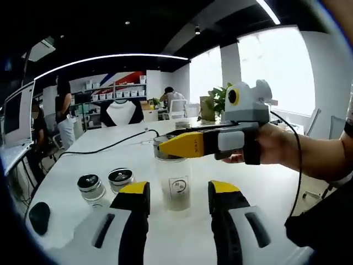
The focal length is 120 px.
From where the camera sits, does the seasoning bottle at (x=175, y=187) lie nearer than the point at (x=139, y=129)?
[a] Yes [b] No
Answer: [a]
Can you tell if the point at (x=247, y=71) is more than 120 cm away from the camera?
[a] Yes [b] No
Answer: [a]
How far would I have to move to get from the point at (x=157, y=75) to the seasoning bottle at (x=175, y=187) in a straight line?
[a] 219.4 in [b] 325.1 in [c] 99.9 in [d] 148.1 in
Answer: [a]
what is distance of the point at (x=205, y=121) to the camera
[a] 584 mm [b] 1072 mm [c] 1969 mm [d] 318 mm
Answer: [b]
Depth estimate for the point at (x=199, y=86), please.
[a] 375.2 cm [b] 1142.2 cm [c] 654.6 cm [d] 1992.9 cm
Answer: [a]
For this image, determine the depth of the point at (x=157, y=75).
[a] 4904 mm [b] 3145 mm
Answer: [a]
